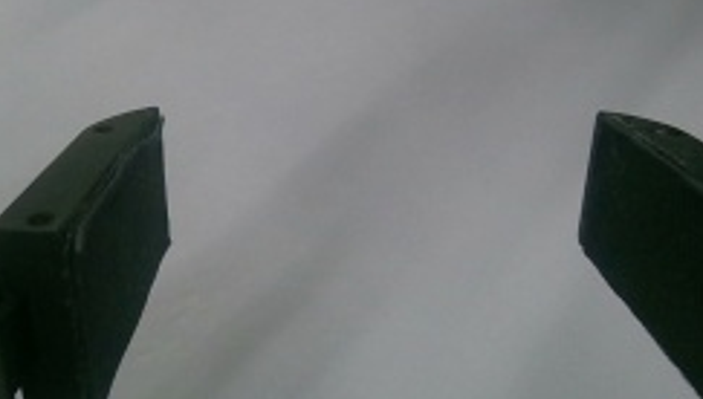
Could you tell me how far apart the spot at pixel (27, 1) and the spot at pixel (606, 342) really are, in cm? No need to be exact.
20cm
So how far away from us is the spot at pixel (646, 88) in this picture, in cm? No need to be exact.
22cm
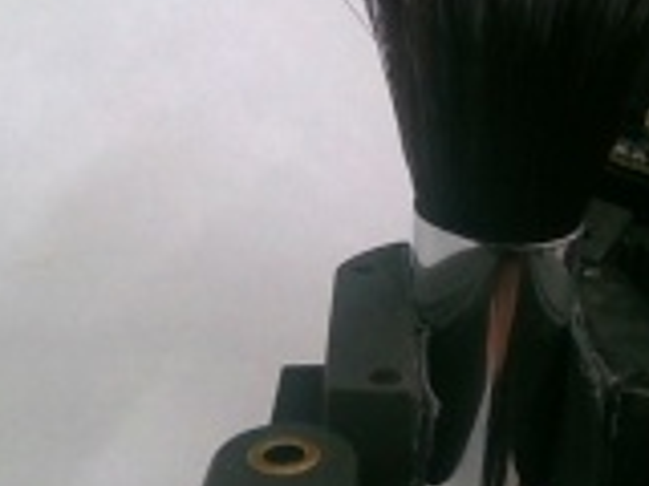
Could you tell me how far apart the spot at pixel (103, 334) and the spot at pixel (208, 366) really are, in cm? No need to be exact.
3cm
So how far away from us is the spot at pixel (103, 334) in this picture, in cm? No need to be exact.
22cm
